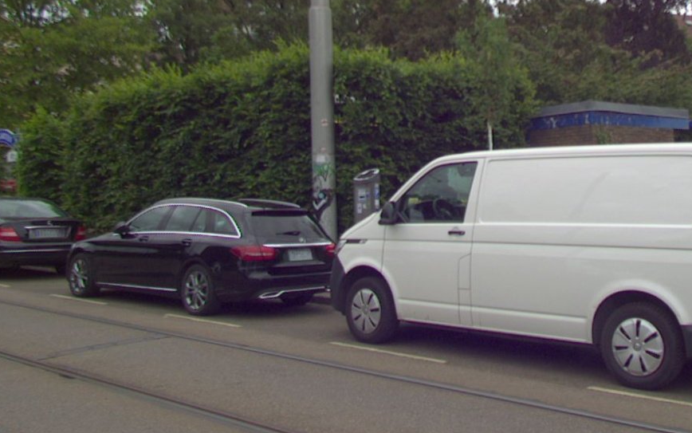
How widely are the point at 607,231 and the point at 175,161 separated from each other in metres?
12.6

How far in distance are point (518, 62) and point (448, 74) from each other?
1781 millimetres

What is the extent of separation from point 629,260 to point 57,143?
755 inches

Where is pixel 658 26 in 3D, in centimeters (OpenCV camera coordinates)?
(2026, -1198, 4900)

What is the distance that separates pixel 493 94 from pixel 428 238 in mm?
7035

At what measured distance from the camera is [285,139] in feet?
49.2

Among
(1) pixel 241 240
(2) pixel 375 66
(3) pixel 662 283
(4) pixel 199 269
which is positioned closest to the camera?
(3) pixel 662 283

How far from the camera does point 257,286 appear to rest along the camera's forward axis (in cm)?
983

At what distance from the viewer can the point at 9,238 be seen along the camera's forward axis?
569 inches

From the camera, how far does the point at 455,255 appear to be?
7.29m

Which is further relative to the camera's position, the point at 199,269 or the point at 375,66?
the point at 375,66

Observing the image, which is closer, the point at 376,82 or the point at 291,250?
the point at 291,250

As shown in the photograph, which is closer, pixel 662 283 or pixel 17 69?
pixel 662 283

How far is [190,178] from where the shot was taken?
56.3 feet

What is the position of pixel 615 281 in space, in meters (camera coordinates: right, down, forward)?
(2.12, 0.50, 6.09)

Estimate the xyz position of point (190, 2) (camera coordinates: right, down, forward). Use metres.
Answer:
(-9.58, -13.11, 51.21)

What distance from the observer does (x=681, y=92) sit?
2341cm

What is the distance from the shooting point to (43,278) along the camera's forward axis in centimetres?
1445

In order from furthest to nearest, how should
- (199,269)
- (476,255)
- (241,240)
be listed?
(199,269) > (241,240) > (476,255)

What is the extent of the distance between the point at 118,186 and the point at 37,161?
413 centimetres

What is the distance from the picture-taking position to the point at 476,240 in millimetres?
7146

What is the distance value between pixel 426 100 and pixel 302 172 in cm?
271

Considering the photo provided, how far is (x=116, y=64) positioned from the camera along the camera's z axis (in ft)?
99.2
